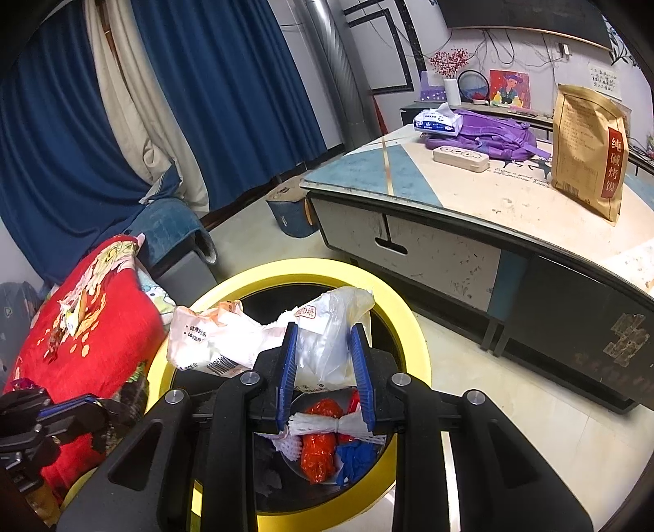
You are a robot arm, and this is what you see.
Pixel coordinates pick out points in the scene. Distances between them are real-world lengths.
The distance from pixel x=459, y=333 to pixel x=310, y=93 is 2183 mm.
The segment joining pixel x=393, y=116 and pixel x=436, y=148 has a length of 1661 mm.
Looking through the camera, pixel x=492, y=237 is about 373 mm away.
From the viewpoint of this photo, pixel x=459, y=333 is 650 mm away.
Ranking pixel x=470, y=163 and pixel x=393, y=116 by depth, the farther comes out as pixel x=393, y=116.
The distance from the camera to pixel x=436, y=148 is 641 mm.
The estimated depth of pixel x=310, y=93 from the camera is 1839 mm.
The Euclidean distance from pixel x=233, y=111 to pixel x=492, y=237 measures 1892 mm.
